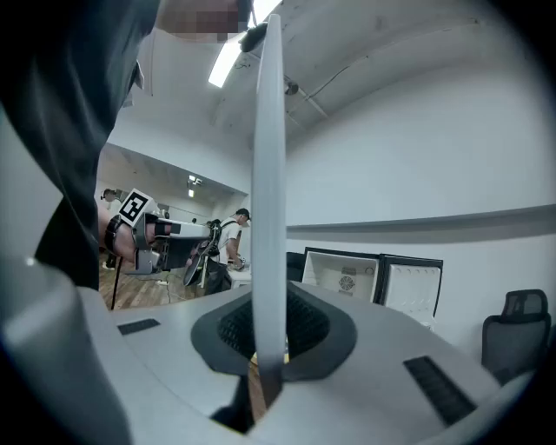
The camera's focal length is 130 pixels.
What is the distance between the fridge at x=347, y=275 and the shelf at x=269, y=201, measured point to point?
[a] 2403mm [b] 460mm [c] 799mm [d] 1385mm
[c]
Need depth of the fridge at x=347, y=275 from the camera.
[a] 284mm [b] 185mm [c] 436mm [d] 670mm
[d]
Need the closer of the shelf at x=269, y=201 and point x=388, y=233 to the camera.
[a] the shelf at x=269, y=201 [b] point x=388, y=233
[a]
what is distance of point x=204, y=202 to the camera
[a] 1442mm [b] 4259mm [c] 2069mm [d] 2969mm
[b]
how far apart point x=293, y=109 and point x=204, y=202
[a] 7755mm [b] 4044mm
[b]
Point x=242, y=139 — depth?
[a] 4306mm [b] 2500mm
[b]
the depth at point x=278, y=255?
[a] 129mm [b] 250mm [c] 67mm
[c]
Kindly provide the distance between point x=242, y=139 and point x=389, y=248.
[a] 3017mm [b] 1465mm
[a]
